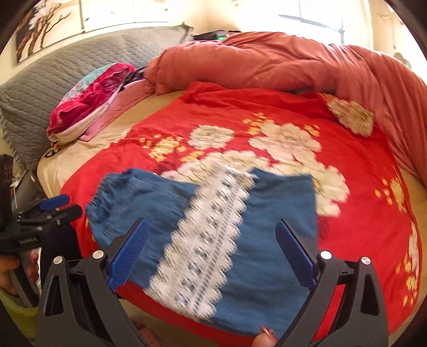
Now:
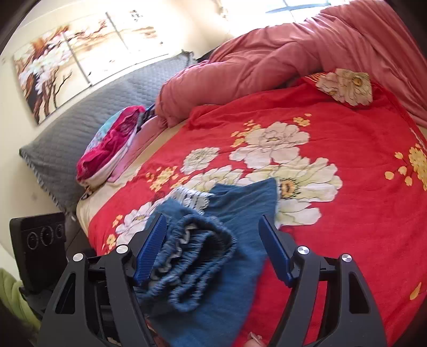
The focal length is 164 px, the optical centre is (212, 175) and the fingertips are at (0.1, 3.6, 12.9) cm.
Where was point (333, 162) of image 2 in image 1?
[341, 173]
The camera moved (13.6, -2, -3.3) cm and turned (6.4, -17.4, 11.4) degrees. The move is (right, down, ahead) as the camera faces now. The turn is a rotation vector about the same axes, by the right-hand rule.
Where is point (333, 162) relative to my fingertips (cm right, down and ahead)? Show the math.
Match in image 1: (341, 173)
Lens distortion: too large to triangulate
Depth by eye ≈ 20.3 cm
Right of the camera ≈ 18.8 cm
Down from the camera ≈ -2.0 cm
From the fingertips = (right, down, depth) - fingertips = (18.8, -2.0, 20.3) - (0.1, 3.6, 12.9) = (18.7, -5.6, 7.4) cm
If I closed now, would that point be between the fingertips? no
